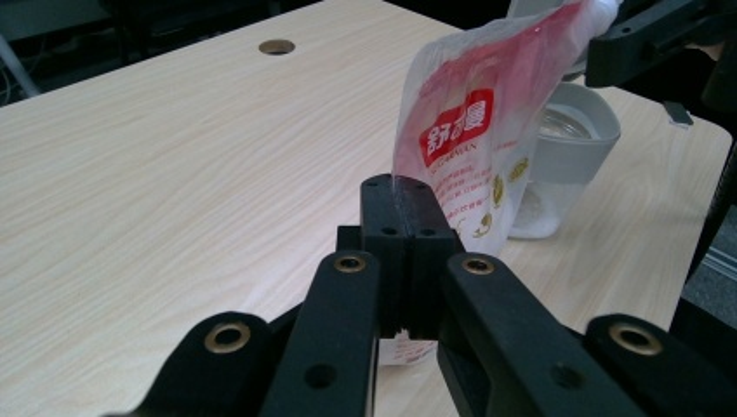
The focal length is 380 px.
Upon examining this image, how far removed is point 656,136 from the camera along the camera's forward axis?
0.423 metres

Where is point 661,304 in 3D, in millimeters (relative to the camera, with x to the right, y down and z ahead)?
(216, 71, 276)

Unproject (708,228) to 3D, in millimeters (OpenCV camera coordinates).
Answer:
(313, 18, 345)

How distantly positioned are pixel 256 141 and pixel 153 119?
0.118m

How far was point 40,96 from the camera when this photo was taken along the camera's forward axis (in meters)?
0.411

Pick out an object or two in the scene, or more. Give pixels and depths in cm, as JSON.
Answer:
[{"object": "pouch", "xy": [487, 131], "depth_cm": 12.0}]

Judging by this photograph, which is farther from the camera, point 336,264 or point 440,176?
point 440,176

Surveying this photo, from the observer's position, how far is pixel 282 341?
6.7 centimetres

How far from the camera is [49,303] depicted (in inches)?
9.87

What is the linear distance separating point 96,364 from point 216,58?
392 millimetres

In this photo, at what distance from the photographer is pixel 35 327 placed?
9.43 inches

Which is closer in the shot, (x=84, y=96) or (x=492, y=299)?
(x=492, y=299)

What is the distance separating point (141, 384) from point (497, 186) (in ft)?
0.747

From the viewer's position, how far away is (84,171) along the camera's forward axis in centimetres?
33.6

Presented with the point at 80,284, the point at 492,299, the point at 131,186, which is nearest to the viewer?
the point at 492,299

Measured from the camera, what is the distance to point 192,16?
1052 mm

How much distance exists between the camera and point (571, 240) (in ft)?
1.025

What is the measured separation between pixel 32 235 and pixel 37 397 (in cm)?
13.3
